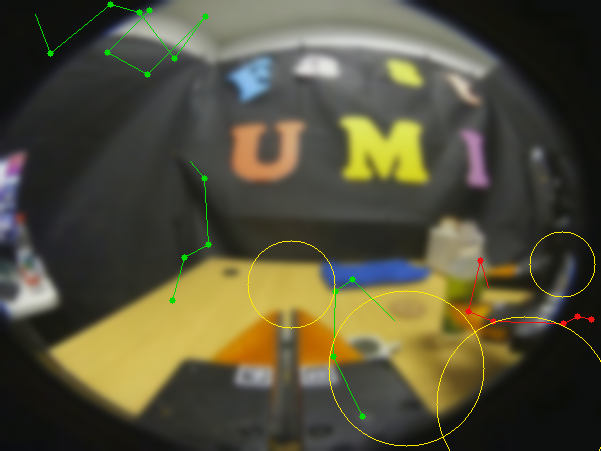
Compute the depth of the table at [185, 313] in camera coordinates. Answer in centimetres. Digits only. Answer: 31.0
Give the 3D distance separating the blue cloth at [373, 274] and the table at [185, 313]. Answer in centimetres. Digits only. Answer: 49.2
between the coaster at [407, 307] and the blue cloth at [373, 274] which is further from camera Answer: blue cloth
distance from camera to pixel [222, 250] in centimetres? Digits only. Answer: 78.2
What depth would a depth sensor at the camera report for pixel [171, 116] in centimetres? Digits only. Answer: 65.7
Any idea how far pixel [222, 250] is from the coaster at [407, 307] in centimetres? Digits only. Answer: 70.8
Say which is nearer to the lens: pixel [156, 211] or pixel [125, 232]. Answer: pixel [125, 232]
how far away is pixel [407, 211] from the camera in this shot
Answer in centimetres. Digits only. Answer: 66.7
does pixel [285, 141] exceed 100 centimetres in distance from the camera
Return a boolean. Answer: False
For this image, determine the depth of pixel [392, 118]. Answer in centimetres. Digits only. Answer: 64.9
